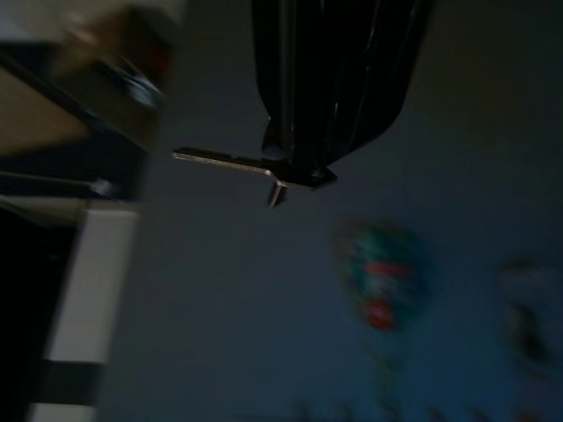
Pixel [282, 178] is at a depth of 107 millimetres.
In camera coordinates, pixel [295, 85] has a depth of 73 millimetres.
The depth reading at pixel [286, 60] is 69 millimetres.
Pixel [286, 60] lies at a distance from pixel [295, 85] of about 5 millimetres.
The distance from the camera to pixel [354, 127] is 83 millimetres.
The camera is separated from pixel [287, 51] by 68 millimetres.
